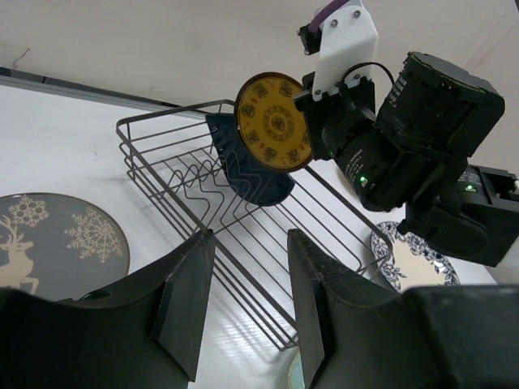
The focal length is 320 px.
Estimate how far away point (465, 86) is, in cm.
20.5
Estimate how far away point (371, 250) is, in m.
0.64
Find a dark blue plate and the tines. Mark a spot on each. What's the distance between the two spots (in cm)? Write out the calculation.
Dark blue plate: at (247, 180), depth ≈ 57.0 cm
Tines: at (202, 180), depth ≈ 59.3 cm
Offset in the image plane ≈ 8.6 cm
Depth offset = 59.3 - 57.0 = 2.3 cm
Total distance = sqrt(offset in the image plane^2 + depth offset^2) = sqrt(8.6^2 + 2.3^2) = 8.9 cm
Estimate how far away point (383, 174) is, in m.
0.25
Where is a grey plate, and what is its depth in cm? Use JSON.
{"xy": [57, 244], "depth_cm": 40.7}
